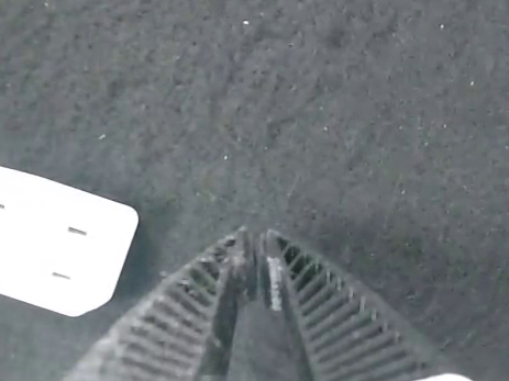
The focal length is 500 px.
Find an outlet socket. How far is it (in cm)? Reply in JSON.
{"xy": [34, 236], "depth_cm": 12.8}
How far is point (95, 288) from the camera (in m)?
0.132
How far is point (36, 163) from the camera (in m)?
0.145
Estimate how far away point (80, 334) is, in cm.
14.3
